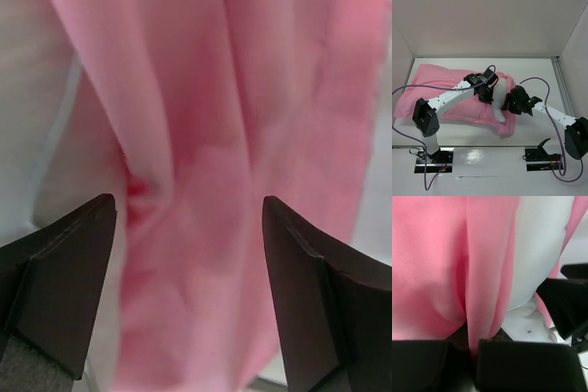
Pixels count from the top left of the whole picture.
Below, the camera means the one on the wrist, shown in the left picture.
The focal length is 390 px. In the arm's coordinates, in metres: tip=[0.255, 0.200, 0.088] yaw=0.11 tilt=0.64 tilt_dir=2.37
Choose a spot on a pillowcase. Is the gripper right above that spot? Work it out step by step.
Pillowcase: pixel (213, 167)
Spot straight below the gripper: (213, 180)
Gap right in the picture ≈ 0.000 m
Gap up in the picture ≈ 0.005 m
Picture right, in the arm's axes = (cos(yaw), sin(yaw)) = (cos(0.11), sin(0.11)) = (0.994, 0.110)
Picture up, in the arm's axes = (-sin(yaw), cos(yaw)) = (-0.110, 0.994)
Move = gap right · picture right + gap up · picture up = 0.000 · (0.994, 0.110) + 0.005 · (-0.110, 0.994) = (-0.001, 0.005) m
Target = tip + move = (0.255, 0.200) + (-0.001, 0.005) = (0.254, 0.205) m
Distance to move = √((-0.001)² + 0.005²) = 0.005 m
Lined up (within 0.02 m)? 0.005 < 0.02, so yes
